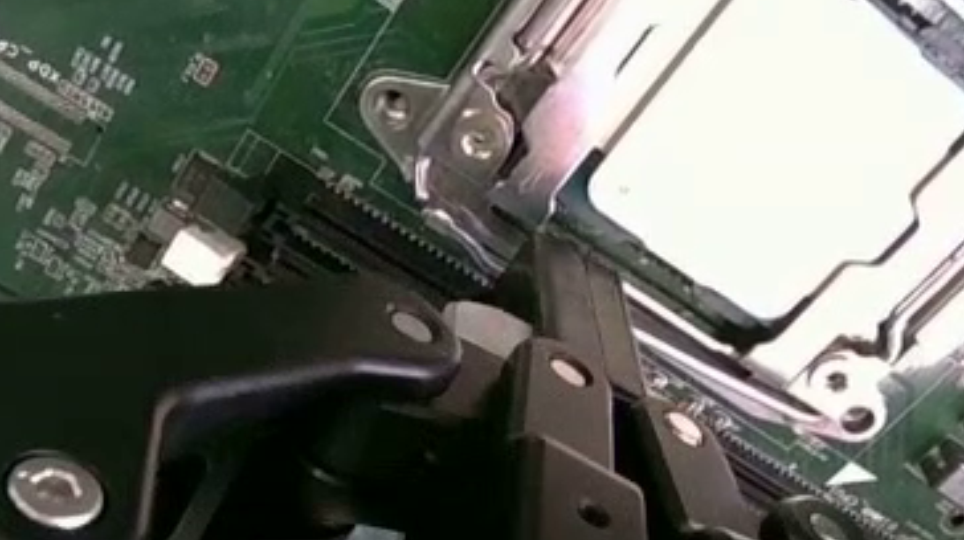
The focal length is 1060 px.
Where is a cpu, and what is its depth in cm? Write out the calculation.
Pixel: (803, 141)
Endpoints: (689, 277), (888, 19)
Span in pixels = √((888 - 689)² + (277 - 19)²) = 326 px
Physical span ≈ 4.4 cm
Depth = focal length · physical span / span in pixels = 1060 · 4.4 / 326 = 14.3 cm
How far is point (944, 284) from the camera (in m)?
0.160
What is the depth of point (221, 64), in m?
0.151
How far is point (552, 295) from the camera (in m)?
0.139
